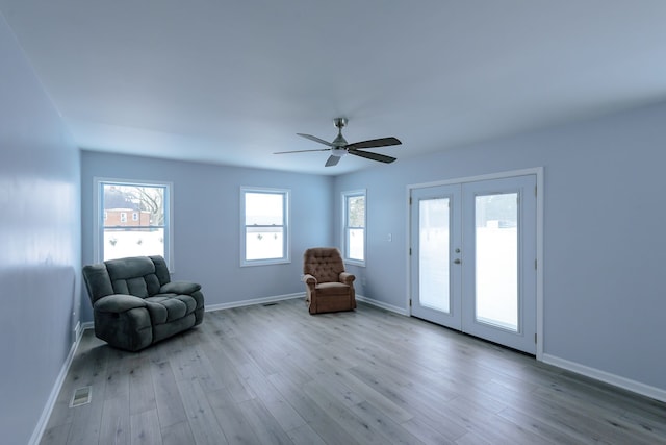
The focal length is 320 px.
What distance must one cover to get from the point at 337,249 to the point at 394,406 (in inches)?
142

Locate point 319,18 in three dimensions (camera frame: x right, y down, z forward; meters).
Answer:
(-0.07, -1.05, 1.64)

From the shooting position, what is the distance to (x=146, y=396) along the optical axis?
9.07 ft

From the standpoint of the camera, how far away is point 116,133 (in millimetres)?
3662

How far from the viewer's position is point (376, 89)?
249 centimetres

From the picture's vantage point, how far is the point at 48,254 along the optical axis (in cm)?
254

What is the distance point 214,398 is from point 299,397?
2.38 feet

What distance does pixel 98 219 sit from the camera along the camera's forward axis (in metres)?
4.56

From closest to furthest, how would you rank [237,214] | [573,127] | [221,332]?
[573,127], [221,332], [237,214]

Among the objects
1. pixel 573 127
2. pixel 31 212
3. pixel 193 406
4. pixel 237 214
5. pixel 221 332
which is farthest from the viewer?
pixel 237 214

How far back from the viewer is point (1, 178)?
160cm

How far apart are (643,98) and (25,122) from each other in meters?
4.59

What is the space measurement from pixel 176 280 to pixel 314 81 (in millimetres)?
4181

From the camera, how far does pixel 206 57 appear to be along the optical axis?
203 cm

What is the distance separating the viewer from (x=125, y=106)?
2834 millimetres

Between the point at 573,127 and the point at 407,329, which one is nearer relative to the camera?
the point at 573,127

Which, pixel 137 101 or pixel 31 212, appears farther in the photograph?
pixel 137 101

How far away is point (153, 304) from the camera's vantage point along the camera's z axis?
3879 mm

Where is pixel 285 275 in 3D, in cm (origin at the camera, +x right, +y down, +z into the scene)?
(-93, 104, 625)

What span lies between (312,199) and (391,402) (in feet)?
14.8

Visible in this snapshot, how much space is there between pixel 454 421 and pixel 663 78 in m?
2.93

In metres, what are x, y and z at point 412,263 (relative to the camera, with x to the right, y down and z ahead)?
(1.28, 0.65, 5.10)

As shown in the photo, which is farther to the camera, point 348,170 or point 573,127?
point 348,170
